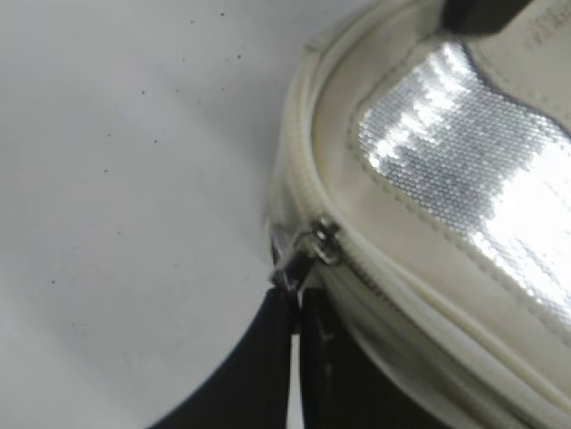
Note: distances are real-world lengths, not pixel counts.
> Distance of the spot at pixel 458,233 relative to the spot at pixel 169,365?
approximately 17.0cm
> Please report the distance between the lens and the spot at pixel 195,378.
approximately 21.5cm
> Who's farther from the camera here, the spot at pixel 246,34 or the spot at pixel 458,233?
the spot at pixel 246,34
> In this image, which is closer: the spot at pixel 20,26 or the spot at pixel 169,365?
the spot at pixel 169,365
